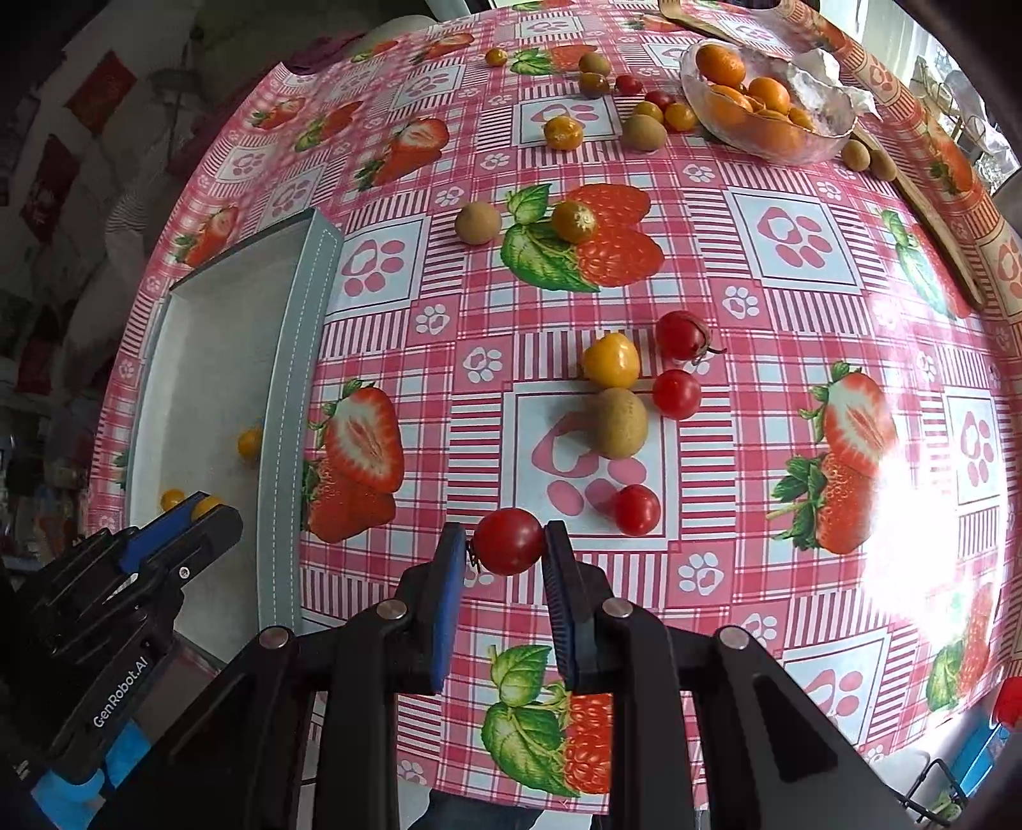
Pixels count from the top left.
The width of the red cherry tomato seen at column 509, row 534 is 22 millimeters.
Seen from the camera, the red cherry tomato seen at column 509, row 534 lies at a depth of 116 millimeters.
